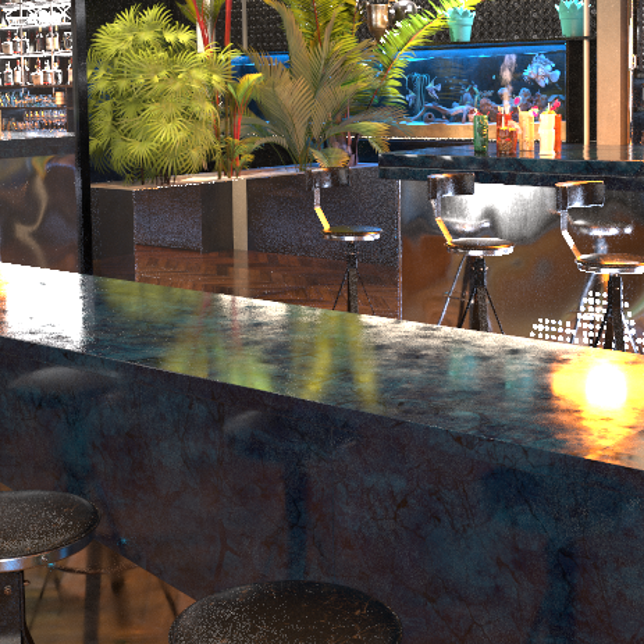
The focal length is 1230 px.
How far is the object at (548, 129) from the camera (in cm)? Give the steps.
Opposite edges: (554, 100), (553, 157)
Actual span ≈ 29.3 cm
Apparent span = √((554 - 553)² + (157 - 100)²) = 57 px
Distance = focal length · actual span / apparent span = 1230 · 29.3 / 57 = 632.3 cm
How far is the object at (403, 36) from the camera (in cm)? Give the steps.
Opposite edges: (380, 36), (427, 42)
Actual span ≈ 41.0 cm
Apparent span = √((427 - 380)² + (42 - 36)²) = 47 px
Distance = focal length · actual span / apparent span = 1230 · 41.0 / 47 = 1073.0 cm
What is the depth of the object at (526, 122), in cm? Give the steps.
Opposite edges: (522, 95), (521, 157)
Actual span ≈ 33.3 cm
Apparent span = √((522 - 521)² + (157 - 95)²) = 62 px
Distance = focal length · actual span / apparent span = 1230 · 33.3 / 62 = 660.6 cm
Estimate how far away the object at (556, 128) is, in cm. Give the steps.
Opposite edges: (556, 100), (554, 157)
Actual span ≈ 29.6 cm
Apparent span = √((556 - 554)² + (157 - 100)²) = 57 px
Distance = focal length · actual span / apparent span = 1230 · 29.6 / 57 = 638.7 cm
